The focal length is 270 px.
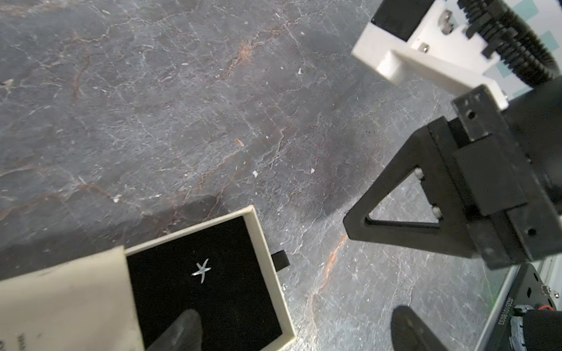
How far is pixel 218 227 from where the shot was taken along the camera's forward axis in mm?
161

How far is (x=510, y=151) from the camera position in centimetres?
10.4

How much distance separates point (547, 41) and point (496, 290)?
38.2cm

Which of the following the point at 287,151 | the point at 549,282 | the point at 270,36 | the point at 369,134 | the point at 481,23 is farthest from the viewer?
the point at 549,282

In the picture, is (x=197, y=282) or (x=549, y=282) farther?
(x=549, y=282)

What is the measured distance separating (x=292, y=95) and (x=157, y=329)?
7.54 inches

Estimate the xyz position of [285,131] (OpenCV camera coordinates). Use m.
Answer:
(0.004, -0.035, 0.229)

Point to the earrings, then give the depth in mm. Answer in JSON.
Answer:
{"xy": [201, 269], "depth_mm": 148}

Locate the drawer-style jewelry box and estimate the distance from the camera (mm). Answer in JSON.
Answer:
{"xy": [278, 305], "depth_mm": 158}

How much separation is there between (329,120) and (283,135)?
5.7 centimetres

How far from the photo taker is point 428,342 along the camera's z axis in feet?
0.242

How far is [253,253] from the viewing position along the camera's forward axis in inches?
6.47

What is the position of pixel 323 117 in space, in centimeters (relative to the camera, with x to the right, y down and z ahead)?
(4.1, -5.2, 25.6)

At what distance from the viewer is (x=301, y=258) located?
20.1 centimetres

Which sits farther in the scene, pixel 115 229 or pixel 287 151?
pixel 287 151

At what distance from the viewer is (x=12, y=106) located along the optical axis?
0.493 ft

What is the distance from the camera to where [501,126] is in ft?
0.347

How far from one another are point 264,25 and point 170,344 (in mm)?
250

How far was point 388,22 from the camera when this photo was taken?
0.163m
